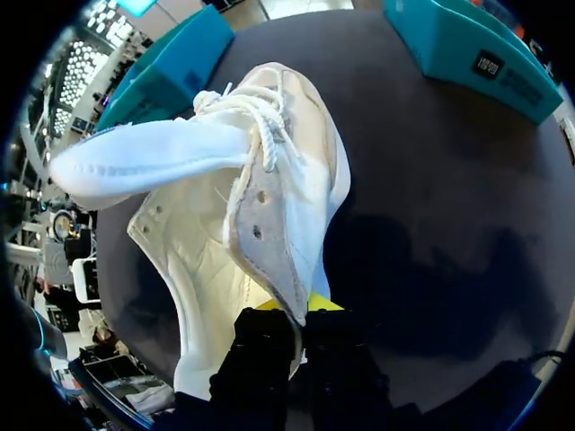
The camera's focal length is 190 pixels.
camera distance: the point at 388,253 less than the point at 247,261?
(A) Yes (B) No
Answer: B
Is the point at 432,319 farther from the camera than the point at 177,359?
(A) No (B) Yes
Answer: A
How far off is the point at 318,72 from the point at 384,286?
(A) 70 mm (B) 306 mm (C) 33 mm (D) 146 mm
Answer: B
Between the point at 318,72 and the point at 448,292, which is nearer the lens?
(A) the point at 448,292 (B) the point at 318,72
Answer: A
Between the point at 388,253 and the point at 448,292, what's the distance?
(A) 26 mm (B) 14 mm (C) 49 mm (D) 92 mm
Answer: D
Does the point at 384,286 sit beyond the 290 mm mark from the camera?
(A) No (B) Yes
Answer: A
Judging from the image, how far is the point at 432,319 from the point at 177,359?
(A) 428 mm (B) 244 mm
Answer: A
